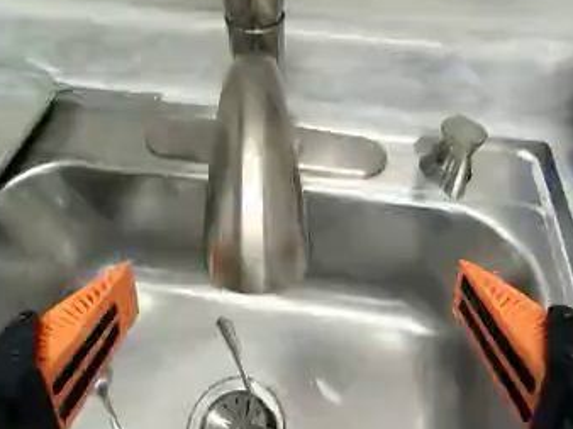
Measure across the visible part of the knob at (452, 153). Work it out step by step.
Real size ~ 7.0 cm
Opposite edges: (438, 182), (470, 118)
Size in the image = sqrt((470 - 438)**2 + (182 - 118)**2) = 72 px
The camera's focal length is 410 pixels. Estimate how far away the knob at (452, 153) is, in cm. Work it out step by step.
Distance from the camera = focal length * real size / size in the image = 410 * 7.0 / 72 = 39.9 cm
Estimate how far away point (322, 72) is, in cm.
45.1
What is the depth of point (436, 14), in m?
0.413
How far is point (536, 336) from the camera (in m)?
0.128
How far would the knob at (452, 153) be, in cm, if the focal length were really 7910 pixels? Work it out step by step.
Distance from the camera = focal length * real size / size in the image = 7910 * 7.0 / 72 = 769.0 cm
